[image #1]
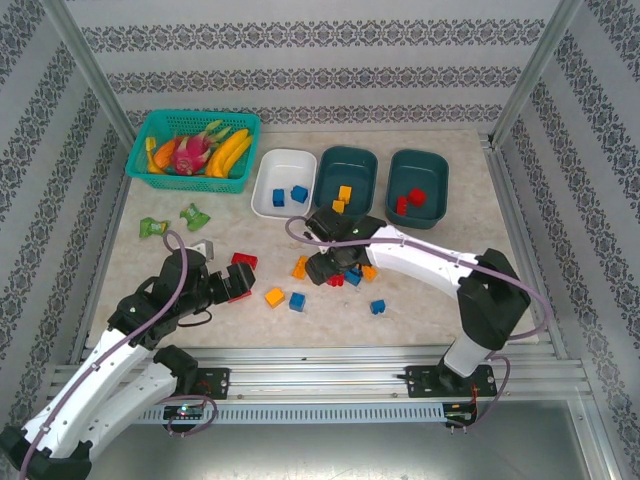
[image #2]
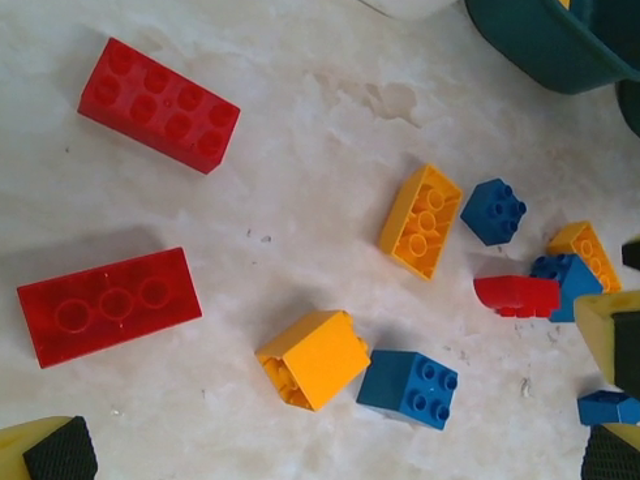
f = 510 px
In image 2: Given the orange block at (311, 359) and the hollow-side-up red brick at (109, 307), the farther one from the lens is the orange block.
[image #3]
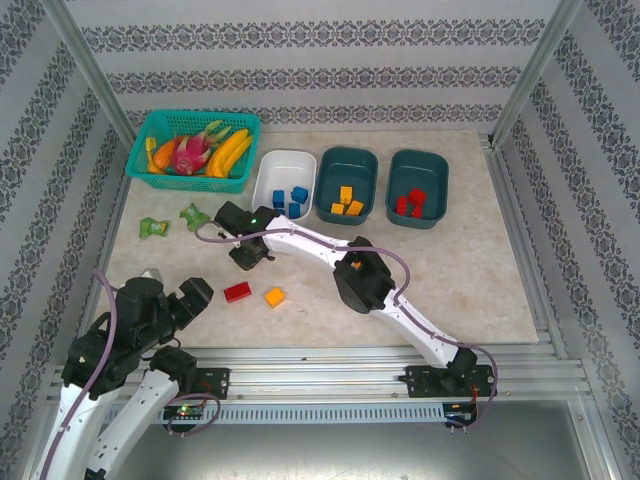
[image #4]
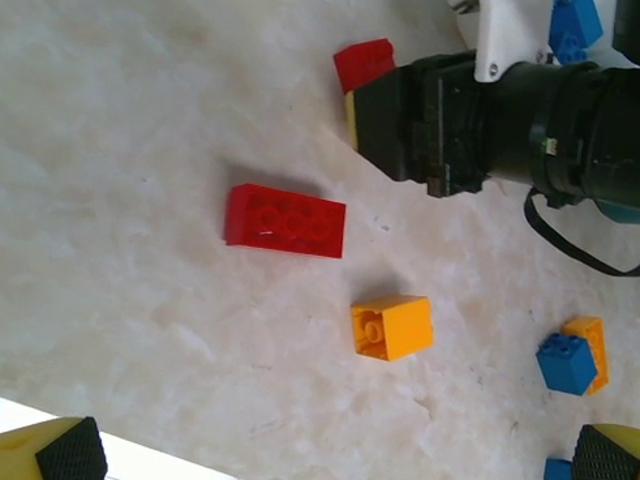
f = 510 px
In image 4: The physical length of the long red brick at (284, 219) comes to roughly 2.6 inches.
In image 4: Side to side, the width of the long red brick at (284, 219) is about 1.2 inches.
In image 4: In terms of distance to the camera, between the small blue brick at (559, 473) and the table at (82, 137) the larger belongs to the small blue brick.
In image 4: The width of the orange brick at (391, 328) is 2.0 inches.
